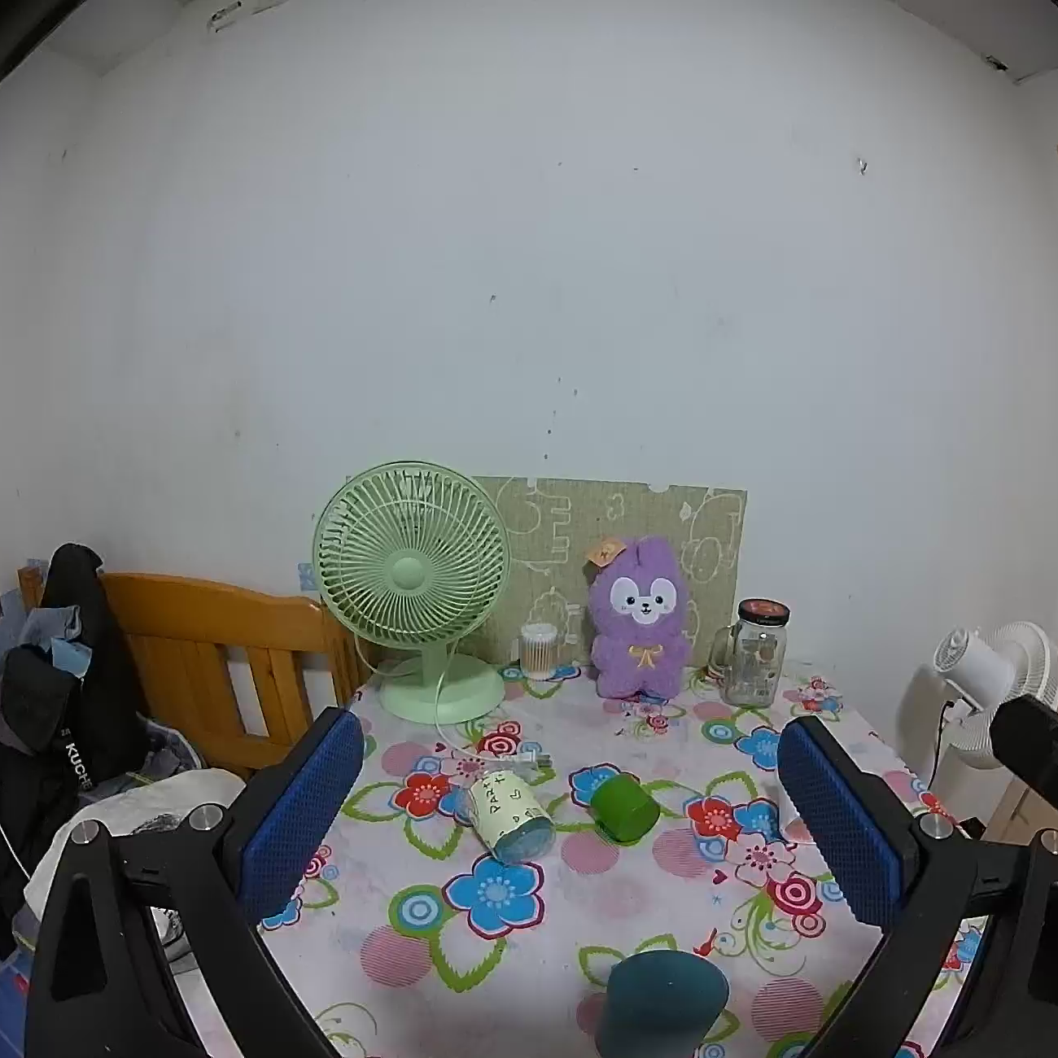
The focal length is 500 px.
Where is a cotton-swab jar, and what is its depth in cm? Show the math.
Location: (540, 652)
Opposite edges: (538, 622), (538, 680)
Apparent size = 680 − 622 = 58 px
Physical size ≈ 8.6 cm
Depth = focal length × physical size / apparent size = 500 × 8.6 / 58 = 74.1 cm
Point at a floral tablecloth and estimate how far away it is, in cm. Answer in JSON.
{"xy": [628, 888], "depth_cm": 36.2}
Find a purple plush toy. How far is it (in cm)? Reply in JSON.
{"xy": [640, 619], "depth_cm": 66.1}
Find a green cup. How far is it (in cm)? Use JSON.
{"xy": [624, 806], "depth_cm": 41.0}
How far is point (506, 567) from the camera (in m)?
0.551
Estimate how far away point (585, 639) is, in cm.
76.5
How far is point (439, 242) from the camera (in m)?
0.591
